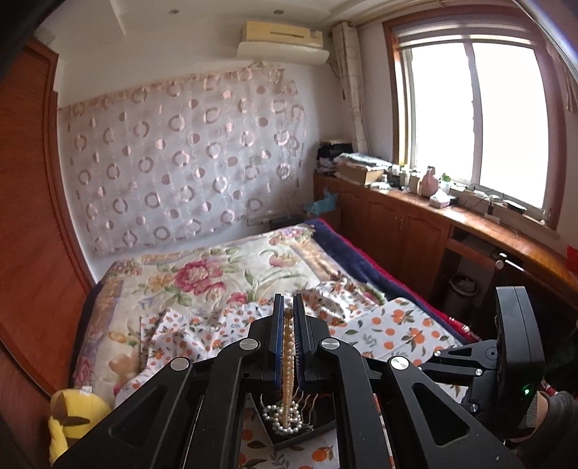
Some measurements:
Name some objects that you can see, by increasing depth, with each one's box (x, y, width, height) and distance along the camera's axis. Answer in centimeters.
black jewelry tray: [250, 393, 86, 58]; 24.4 cm
floral bedspread: [116, 275, 350, 194]; 41.3 cm
floral bedspread: [74, 224, 266, 182]; 101.3 cm
tissue box: [429, 189, 21, 20]; 116.8 cm
trash can: [443, 273, 35, 47]; 119.6 cm
pink vase: [420, 167, 19, 31]; 129.9 cm
patterned sheer curtain: [58, 67, 247, 186]; 162.6 cm
cardboard box: [337, 163, 47, 22]; 166.8 cm
blue plastic bag: [305, 189, 33, 27]; 192.0 cm

